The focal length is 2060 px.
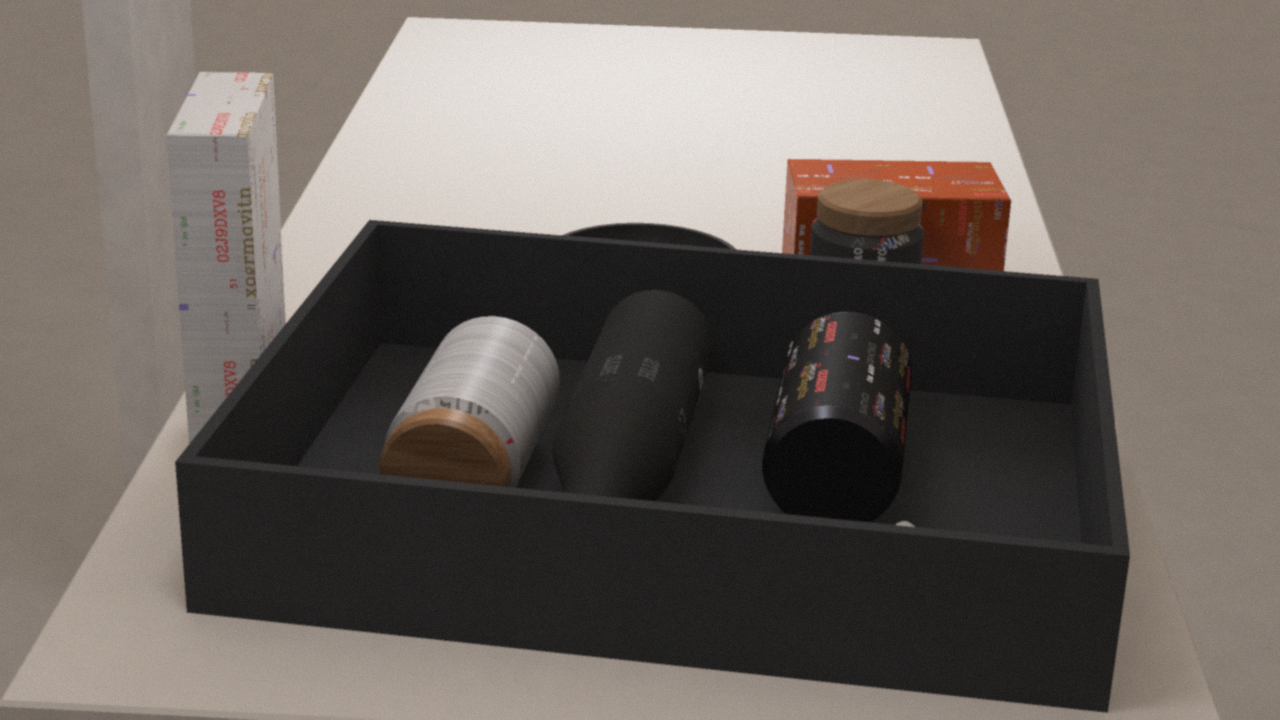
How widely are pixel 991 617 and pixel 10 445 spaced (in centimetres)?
225.8

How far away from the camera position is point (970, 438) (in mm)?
1080

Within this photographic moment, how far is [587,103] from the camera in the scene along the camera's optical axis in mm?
1603

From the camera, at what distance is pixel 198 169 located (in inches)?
37.28

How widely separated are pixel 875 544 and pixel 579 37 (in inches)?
39.65

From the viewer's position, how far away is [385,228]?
1.143m

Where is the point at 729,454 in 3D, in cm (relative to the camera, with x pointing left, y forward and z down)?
(-4.6, 105.6, 4.8)

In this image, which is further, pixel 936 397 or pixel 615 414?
pixel 936 397

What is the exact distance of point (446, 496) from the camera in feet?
2.838

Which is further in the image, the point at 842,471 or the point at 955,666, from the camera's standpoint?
the point at 842,471

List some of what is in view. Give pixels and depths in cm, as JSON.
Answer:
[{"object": "box", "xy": [225, 233], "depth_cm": 96.0}]

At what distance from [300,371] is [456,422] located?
0.395 feet

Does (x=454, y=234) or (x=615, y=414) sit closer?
(x=615, y=414)

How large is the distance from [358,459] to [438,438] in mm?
109

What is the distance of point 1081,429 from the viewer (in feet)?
3.409

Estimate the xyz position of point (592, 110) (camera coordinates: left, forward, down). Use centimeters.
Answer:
(3.7, 158.7, -19.2)

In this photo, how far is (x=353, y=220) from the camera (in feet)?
4.455

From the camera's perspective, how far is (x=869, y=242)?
44.49 inches
